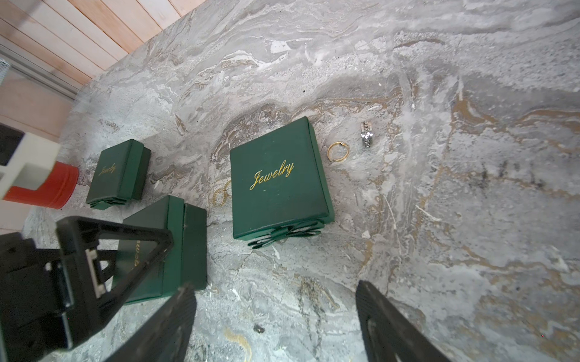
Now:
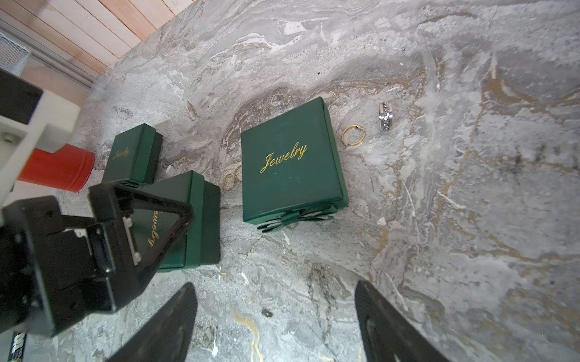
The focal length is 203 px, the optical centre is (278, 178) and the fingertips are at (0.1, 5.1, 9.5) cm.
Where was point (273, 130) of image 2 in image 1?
[261, 147]
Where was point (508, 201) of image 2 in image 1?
[478, 214]
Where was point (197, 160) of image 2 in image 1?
[186, 175]
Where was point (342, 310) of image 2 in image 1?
[331, 323]
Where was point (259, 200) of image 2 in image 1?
[248, 217]
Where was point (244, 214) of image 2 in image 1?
[234, 231]
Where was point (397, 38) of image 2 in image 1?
[375, 60]
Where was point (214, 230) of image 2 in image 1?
[195, 254]
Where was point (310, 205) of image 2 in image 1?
[298, 222]
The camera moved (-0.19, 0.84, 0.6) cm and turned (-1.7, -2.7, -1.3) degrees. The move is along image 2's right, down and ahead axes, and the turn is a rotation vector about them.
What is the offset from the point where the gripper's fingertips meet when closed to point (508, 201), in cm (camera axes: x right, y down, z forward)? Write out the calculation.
In image 1: (478, 214)
Lens distortion: small, but non-square pixels can throw off triangulation
Depth: about 12.7 cm
Right of the camera = (x - centre x) * depth / focal length = (508 - 278) * 12.7 / 203 = 14.4 cm
Down from the camera = (y - centre y) * depth / focal length = (201 - 178) * 12.7 / 203 = 1.4 cm
From the fingertips = (right, down, depth) - fingertips = (14.4, 1.4, 12.7) - (0.1, 5.1, 9.5) = (14.3, -3.7, 3.2) cm
Is that point where the fingertips would close? no
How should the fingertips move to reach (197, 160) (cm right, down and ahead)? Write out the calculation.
In image 1: (186, 175)
Lens distortion: small
Without the rotation = (186, 175) rotated by (1.7, 2.7, 1.3) degrees = (197, 167)
Shift in y = 167 - 160 = 7 px, too small to triangulate
Depth: about 28.2 cm
Right of the camera: about -11.2 cm
Down from the camera: about -2.3 cm
From the fingertips = (right, down, depth) - fingertips = (-11.2, -2.3, 28.2) - (0.1, 5.1, 9.5) = (-11.3, -7.4, 18.7) cm
Is that point where the fingertips would close? no
